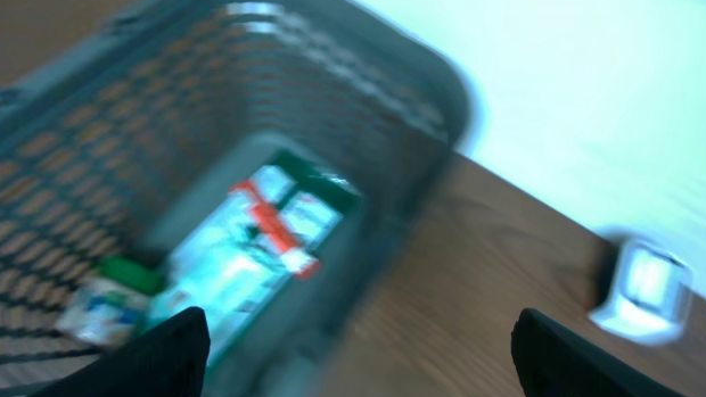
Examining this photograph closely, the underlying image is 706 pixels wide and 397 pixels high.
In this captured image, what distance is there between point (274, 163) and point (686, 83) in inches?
19.71

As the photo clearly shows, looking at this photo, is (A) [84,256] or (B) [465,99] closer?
(B) [465,99]

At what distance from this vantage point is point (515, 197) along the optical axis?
62.8 centimetres

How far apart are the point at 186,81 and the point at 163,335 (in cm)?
38.0

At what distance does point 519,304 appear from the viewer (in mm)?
548

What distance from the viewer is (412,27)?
1.678ft

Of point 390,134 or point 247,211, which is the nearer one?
point 390,134

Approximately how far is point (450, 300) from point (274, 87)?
38.6 centimetres

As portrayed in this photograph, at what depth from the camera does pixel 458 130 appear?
1.063ft

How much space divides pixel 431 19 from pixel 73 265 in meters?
0.517

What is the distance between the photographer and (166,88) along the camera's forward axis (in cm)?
37.6

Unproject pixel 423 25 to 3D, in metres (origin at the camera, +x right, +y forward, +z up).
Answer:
(0.095, 0.500, 0.236)

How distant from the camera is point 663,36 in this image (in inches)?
14.43

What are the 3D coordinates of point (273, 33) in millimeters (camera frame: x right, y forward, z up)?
(-88, 412, 184)

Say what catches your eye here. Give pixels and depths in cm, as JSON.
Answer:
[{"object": "small tub", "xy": [99, 311], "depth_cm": 37.5}]

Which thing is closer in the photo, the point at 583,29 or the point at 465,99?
the point at 465,99

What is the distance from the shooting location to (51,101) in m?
0.287

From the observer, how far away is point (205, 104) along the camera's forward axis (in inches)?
17.40
